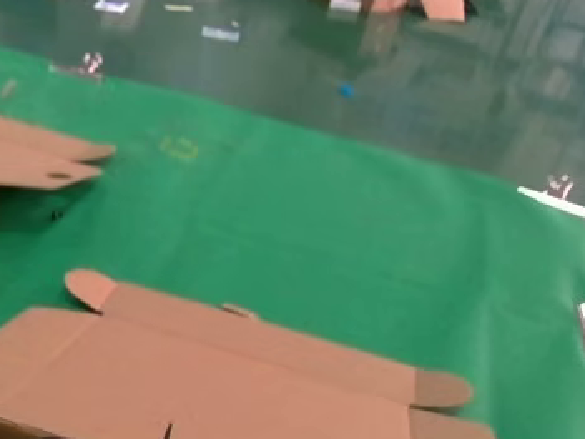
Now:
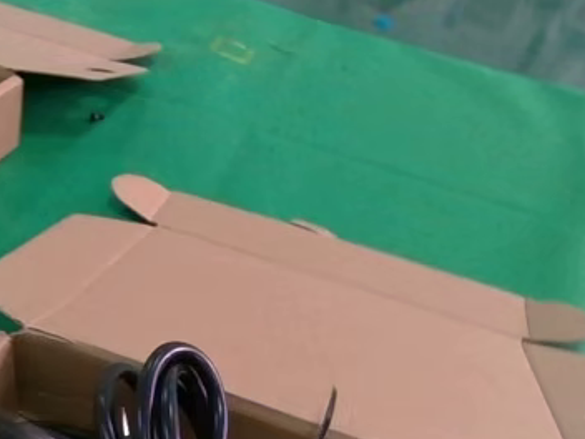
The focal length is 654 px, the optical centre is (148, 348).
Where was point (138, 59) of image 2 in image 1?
[96, 160]
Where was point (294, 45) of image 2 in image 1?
[235, 141]
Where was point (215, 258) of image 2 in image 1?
[149, 343]
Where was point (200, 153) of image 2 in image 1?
[145, 246]
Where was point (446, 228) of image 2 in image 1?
[356, 307]
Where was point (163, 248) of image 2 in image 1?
[106, 336]
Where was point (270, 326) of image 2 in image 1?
[188, 403]
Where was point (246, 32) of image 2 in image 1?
[193, 130]
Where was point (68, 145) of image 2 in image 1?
[31, 242]
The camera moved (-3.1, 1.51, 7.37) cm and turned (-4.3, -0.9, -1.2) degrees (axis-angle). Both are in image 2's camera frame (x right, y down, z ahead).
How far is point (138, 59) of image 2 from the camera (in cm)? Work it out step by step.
Same point in image 1: (96, 160)
Lens distortion: small
With the camera's turn undone = (96, 160) rotated by (4.3, 0.9, 1.2) degrees = (110, 105)
Parallax in y = 105 - 59 = 46 px
Pixels from centre = 105 - 348 = -243 px
Depth = (focal length * move down - pixels from centre * move ahead) / parallax = (654 * 1.51 - (-243) * 7.37) / 46 = (987.54 - (-1790.91)) / 46 = 2778.45 / 46 = 60.4 cm
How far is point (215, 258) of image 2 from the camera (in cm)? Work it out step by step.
Same point in image 1: (149, 343)
Lens distortion: small
With the camera's turn undone = (149, 343) rotated by (4.3, 0.9, 1.2) degrees = (160, 294)
Parallax in x = 160 - 215 = -55 px
Pixels from centre = 160 - 148 = 12 px
Depth = (focal length * move right - pixels from centre * move ahead) / parallax = (654 * (-3.1) - 12 * 7.37) / (-55) = (-2027.4 - 88.44) / (-55) = -2115.84 / (-55) = 38.5 cm
